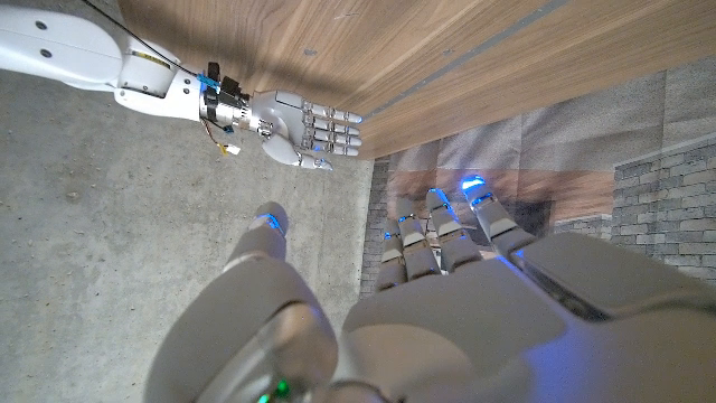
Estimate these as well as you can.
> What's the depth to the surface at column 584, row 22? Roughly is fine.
33 cm.
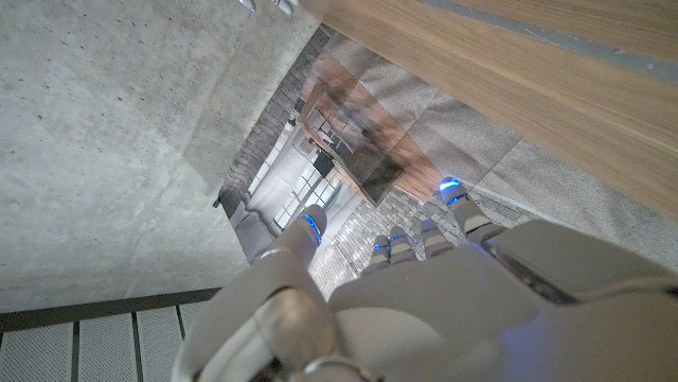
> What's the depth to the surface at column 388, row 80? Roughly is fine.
67 cm.
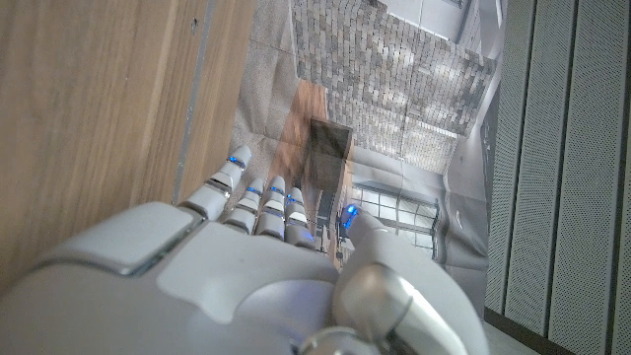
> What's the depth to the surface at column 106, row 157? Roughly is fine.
15 cm.
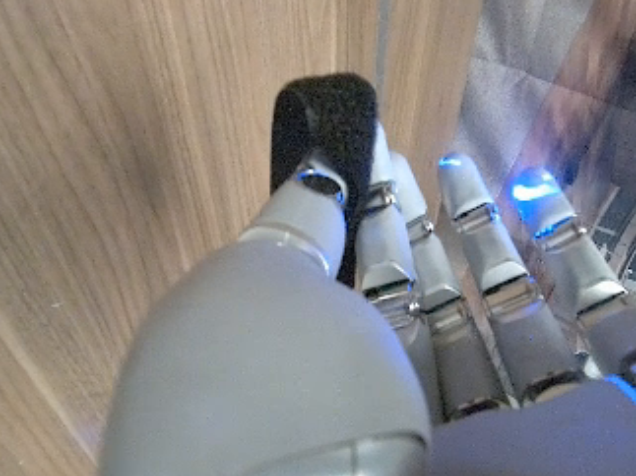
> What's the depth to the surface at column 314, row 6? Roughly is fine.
34 cm.
